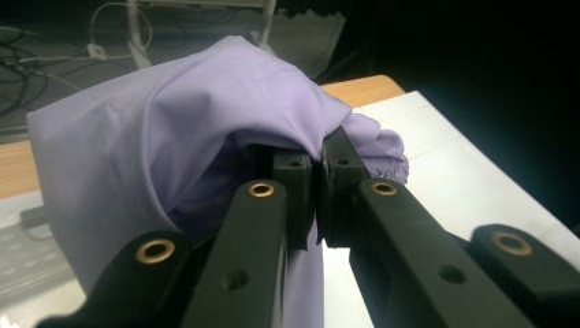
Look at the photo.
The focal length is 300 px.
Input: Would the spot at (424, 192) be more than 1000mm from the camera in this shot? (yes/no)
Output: no
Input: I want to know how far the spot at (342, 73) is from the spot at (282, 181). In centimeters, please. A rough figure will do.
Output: They're about 166cm apart.
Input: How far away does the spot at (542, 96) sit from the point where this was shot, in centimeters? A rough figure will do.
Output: Close to 74cm.
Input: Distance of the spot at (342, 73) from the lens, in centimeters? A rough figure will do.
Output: I'd say 164cm.
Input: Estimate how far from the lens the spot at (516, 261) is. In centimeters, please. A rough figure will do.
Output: 6cm or so.
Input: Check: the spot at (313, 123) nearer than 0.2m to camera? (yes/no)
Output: yes
